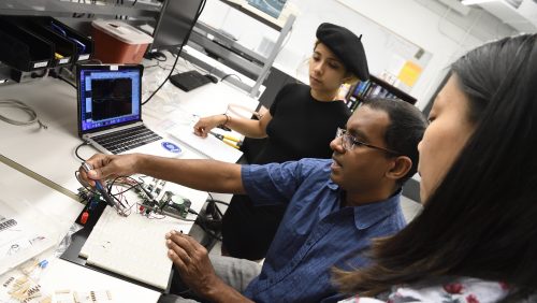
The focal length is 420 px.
Along the viewing direction, how far away is the woman wearing black beret located at (291, 132) in m? A rough figure will do. Answer in a sentence. Measured from the camera, the woman wearing black beret located at (291, 132) is 1.60 m away.
Along the viewing direction, how far away is the laptop keyboard located at (127, 139) in m? A rough figure will do. Answer in a sentence. Measured from the camera, the laptop keyboard located at (127, 139) is 1.33 m away.
Along the viewing direction, how far away is the surface at (536, 172) in m? A rough figure will do. Answer in a sentence. Measured from the camera, the surface at (536, 172) is 0.62 m away.
Along the viewing direction, how far away is the laptop located at (116, 112) in m? A rough figure will do. Answer in a sentence. Measured from the camera, the laptop located at (116, 112) is 1.35 m away.
Along the viewing direction, how far away is the surface at (102, 259) in m? A rough figure will do. Answer in a sentence. Measured from the camera, the surface at (102, 259) is 0.90 m away.
